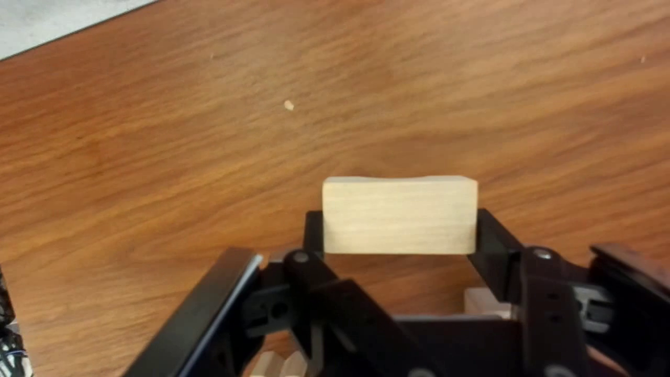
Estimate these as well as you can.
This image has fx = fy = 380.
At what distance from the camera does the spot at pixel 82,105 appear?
21.4 cm
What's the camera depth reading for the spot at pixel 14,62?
21.6 cm
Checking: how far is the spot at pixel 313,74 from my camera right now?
19.9 cm
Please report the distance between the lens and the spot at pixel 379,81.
19.6 cm
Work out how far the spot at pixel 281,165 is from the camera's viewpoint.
20.5 cm
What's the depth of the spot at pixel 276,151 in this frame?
20.4 cm
